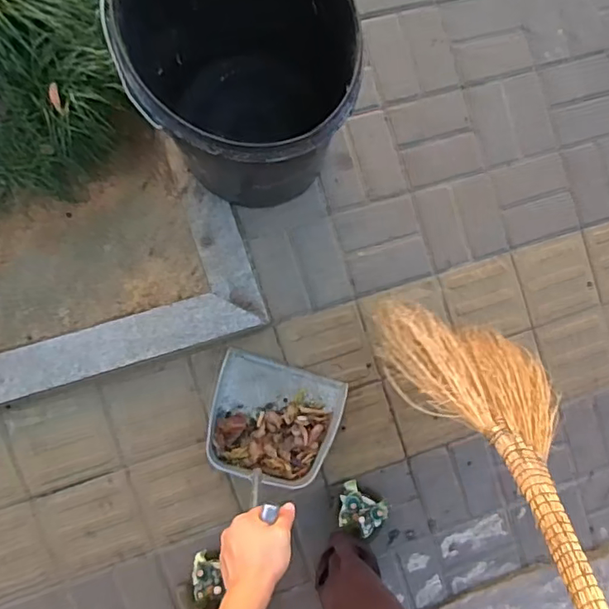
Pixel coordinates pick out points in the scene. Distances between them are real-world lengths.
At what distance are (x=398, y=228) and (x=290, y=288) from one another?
0.29 metres

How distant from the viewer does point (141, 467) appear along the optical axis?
47.23 inches

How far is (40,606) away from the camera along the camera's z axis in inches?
45.27

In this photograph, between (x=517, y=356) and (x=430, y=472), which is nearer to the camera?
(x=517, y=356)

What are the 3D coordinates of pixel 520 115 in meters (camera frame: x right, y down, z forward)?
(0.529, -0.454, 1.297)

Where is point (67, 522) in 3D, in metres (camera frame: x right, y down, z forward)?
(-0.507, 0.480, 1.187)

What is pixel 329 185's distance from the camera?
127.1 centimetres

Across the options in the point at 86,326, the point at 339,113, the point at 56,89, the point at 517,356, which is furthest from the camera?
the point at 86,326

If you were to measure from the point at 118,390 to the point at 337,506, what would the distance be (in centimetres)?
54.8

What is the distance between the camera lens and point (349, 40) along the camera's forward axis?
3.017 ft

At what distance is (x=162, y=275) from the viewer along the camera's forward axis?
123.8cm

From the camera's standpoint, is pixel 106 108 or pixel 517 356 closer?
pixel 517 356

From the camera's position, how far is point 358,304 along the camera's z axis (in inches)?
48.73

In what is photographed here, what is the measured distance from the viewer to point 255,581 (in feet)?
1.68

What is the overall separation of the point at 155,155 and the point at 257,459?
0.70m

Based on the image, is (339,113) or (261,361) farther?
(261,361)

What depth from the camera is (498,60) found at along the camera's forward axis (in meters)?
1.29

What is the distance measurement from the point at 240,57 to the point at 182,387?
2.317ft

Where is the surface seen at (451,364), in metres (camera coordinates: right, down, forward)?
(0.269, 0.110, 0.930)

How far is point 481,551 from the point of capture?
119.9 cm

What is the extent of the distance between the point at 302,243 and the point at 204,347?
0.32m

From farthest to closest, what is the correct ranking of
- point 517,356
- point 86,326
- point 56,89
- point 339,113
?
point 86,326 → point 56,89 → point 517,356 → point 339,113

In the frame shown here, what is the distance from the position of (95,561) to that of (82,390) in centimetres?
37.6
